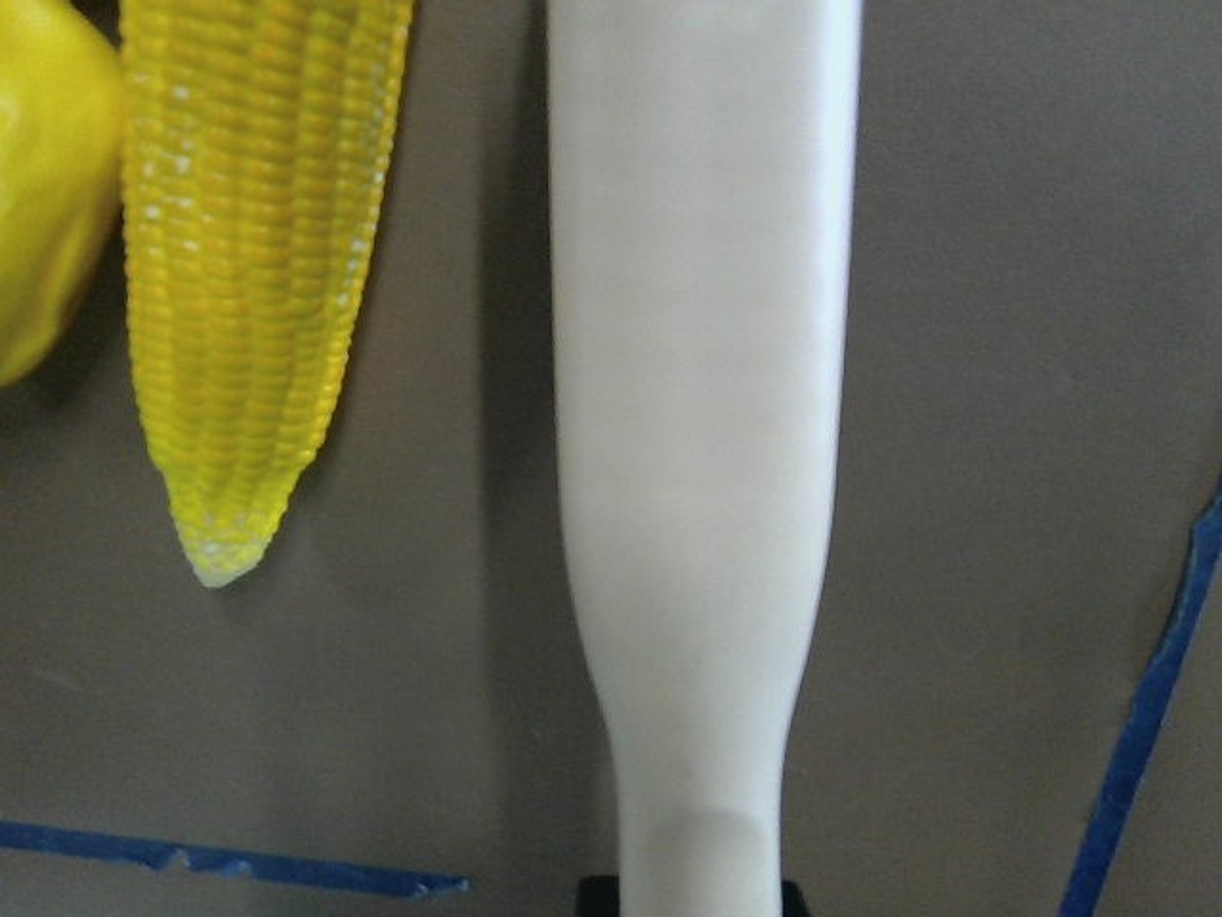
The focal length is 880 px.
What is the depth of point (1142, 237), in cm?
20.2
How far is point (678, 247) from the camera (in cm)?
11.5
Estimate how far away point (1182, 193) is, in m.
0.198
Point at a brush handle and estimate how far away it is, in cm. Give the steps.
Location: (703, 381)
Opposite edges: (558, 458), (835, 458)
Size in the image = 835 - 558 = 277 px
Actual size ≈ 4.0 cm
Distance from the camera = focal length · actual size / size in the image = 880 · 4.0 / 277 = 12.7 cm
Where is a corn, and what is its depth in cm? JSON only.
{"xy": [260, 249], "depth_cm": 17.4}
